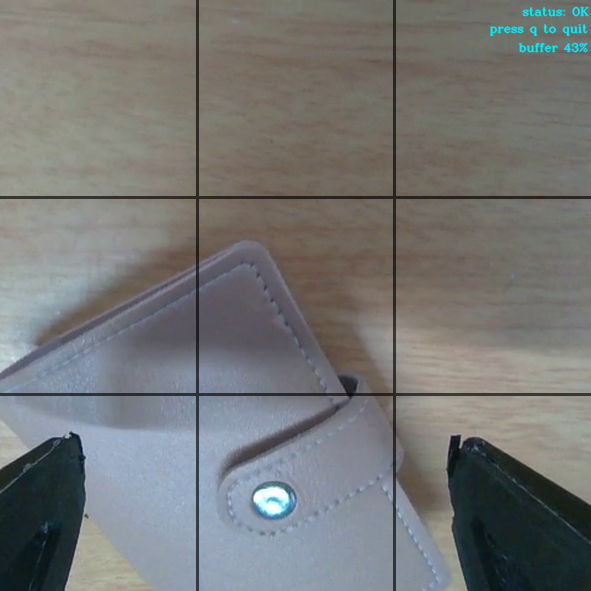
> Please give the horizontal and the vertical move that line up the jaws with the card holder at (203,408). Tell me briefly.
The move is 1.4 centimetres left and 0.3 centimetres up.
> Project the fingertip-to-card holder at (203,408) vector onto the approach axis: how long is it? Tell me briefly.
Something like 1.3 centimetres.
